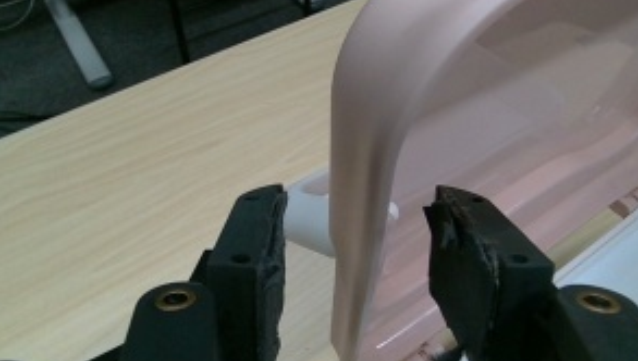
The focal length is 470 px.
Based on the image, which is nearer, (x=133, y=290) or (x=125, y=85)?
(x=133, y=290)

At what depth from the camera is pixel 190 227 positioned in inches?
14.76

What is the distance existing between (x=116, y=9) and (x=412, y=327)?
5.740 ft

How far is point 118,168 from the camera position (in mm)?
410

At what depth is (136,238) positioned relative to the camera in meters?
0.37

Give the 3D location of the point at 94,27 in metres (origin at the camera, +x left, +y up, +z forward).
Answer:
(0.740, 0.505, 1.577)

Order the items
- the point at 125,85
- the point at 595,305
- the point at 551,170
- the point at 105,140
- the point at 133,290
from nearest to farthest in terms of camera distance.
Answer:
1. the point at 595,305
2. the point at 551,170
3. the point at 133,290
4. the point at 105,140
5. the point at 125,85

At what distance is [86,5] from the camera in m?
1.64

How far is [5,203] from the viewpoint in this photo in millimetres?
384

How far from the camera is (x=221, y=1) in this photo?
1.68m

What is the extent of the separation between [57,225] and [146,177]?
0.08 metres

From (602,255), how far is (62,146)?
42.3 cm

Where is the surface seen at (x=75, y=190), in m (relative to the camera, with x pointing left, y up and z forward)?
(0.204, -0.008, 0.394)

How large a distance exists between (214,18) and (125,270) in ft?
4.65

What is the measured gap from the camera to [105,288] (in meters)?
0.34

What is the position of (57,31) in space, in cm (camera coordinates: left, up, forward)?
(85.5, 48.7, 156.2)

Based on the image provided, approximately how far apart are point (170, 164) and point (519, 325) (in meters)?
0.38

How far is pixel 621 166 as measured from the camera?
242mm

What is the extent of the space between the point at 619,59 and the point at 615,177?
0.207ft

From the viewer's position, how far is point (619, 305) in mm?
68

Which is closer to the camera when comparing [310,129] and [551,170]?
[551,170]

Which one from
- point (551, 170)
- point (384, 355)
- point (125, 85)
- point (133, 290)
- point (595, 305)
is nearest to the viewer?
point (595, 305)

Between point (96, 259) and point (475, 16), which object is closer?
point (475, 16)
